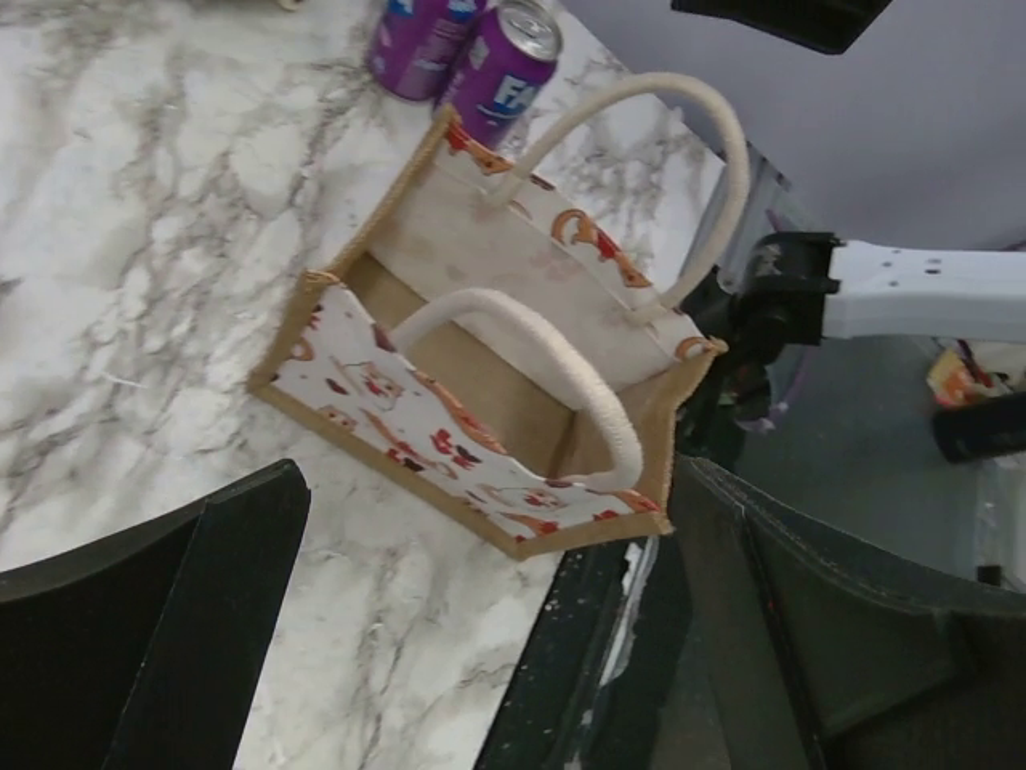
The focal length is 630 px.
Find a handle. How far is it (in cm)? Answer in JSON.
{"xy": [600, 401], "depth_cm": 20.2}
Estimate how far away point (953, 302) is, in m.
0.433
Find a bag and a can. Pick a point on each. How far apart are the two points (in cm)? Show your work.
Bag: at (492, 249), depth: about 39.4 cm
Can: at (510, 55), depth: about 43.3 cm
Difference across the image: about 14.4 cm
Depth difference = 43.3 - 39.4 = 3.9 cm
Straight-line distance = sqrt(difference across the image^2 + depth difference^2) = sqrt(14.4^2 + 3.9^2) = 14.9 cm
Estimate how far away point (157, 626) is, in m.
0.088
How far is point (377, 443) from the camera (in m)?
0.391
